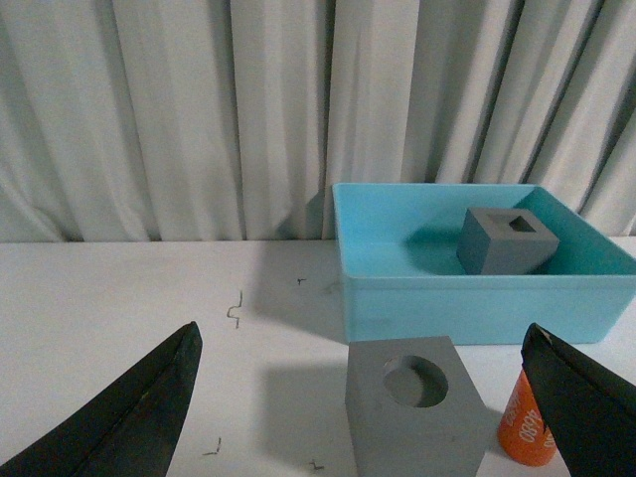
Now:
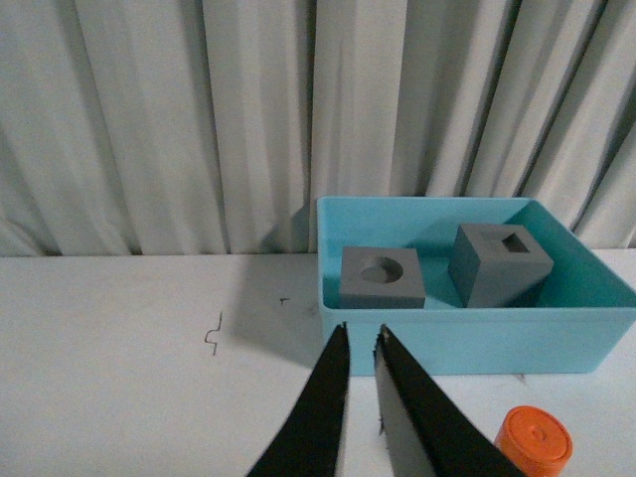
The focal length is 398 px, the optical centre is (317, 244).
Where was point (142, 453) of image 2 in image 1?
hidden
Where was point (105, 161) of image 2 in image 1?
[131, 148]
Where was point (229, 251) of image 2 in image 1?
[245, 238]
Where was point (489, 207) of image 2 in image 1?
[496, 194]
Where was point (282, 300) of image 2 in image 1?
[299, 280]
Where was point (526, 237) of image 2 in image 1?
[532, 219]
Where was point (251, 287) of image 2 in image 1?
[269, 270]
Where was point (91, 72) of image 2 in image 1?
[123, 62]
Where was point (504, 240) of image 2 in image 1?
[511, 223]
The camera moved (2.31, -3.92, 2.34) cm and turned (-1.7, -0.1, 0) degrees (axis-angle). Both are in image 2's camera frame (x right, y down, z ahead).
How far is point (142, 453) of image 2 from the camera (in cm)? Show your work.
Match in image 1: hidden, so can't triangulate
Depth ≈ 35.4 cm
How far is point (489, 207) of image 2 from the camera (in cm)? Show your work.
Match in image 1: (496, 194)
Lens distortion: small
Corrected for the turn = (496, 194) rotated by (1.7, 0.1, 0) degrees = (498, 182)
Disparity in y = 182 - 207 = -25 px
Pixels from centre = 182 - 244 = -62 px
Depth = (focal length * move down - pixels from centre * move ahead) / disparity = (398 * (-3.92) - (-62) * 2.34) / (-25) = (-1560.16 - (-145.08)) / (-25) = -1415.08 / (-25) = 56.6 cm
